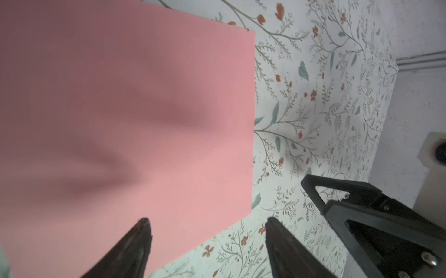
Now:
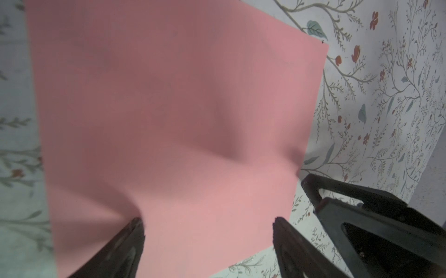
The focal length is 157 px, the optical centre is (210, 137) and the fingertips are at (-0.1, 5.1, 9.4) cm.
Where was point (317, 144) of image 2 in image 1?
[259, 104]
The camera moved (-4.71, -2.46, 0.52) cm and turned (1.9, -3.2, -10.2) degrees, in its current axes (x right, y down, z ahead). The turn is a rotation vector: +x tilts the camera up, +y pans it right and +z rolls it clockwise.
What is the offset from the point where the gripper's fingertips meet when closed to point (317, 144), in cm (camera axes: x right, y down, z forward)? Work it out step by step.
Match in image 1: (259, 104)
Lens distortion: small
Corrected for the turn = (259, 104) rotated by (-1.9, 3.2, 10.2) degrees = (273, 119)
Parallax in x = 273 - 317 = -44 px
Pixels from centre = 273 - 210 = 63 px
Depth = (focal length * move right - pixels from centre * move ahead) / parallax = (157 * (-4.71) - 63 * 0.52) / (-44) = (-739.47 - 32.76) / (-44) = -772.23 / (-44) = 17.6 cm
Right of the camera: about 12.2 cm
Down from the camera: about 0.7 cm
From the fingertips = (right, down, depth) - fingertips = (12.2, 0.7, 17.6) - (-0.1, 5.1, 9.4) = (12.3, -4.4, 8.2) cm
Between the fingers? no
